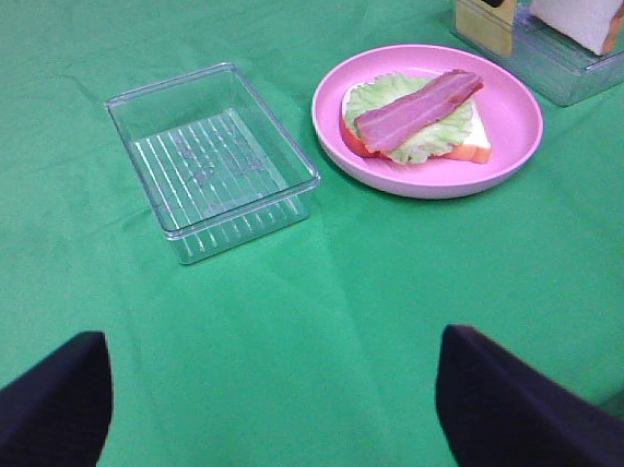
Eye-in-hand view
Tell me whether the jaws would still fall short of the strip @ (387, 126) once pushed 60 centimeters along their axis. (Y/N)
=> N
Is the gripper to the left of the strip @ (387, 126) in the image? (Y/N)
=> Y
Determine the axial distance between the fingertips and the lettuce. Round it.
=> 38 centimeters
